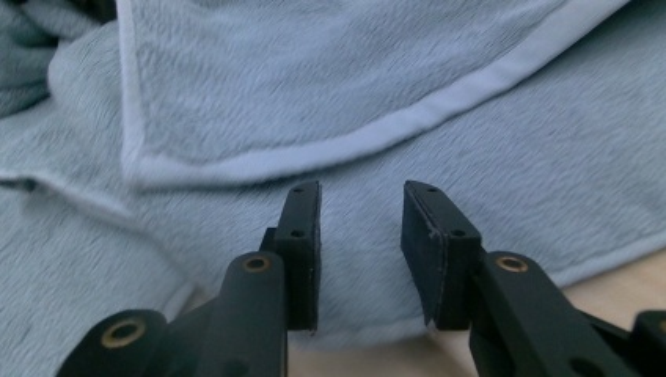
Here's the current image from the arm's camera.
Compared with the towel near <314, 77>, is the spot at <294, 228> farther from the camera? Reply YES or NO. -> NO.
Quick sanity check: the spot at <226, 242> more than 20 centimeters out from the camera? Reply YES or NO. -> NO.
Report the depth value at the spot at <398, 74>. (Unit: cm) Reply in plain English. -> From the lens, the spot at <398, 74> is about 15.7 centimeters away.
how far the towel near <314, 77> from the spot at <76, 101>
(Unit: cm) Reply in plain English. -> The vector from the towel near <314, 77> to the spot at <76, 101> has a length of 11.8 centimeters.
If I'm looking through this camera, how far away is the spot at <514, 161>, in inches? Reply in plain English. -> The range from the camera to the spot at <514, 161> is 4.6 inches.
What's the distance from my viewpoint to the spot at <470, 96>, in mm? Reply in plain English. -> Relative to the camera, the spot at <470, 96> sits at a depth of 142 millimeters.
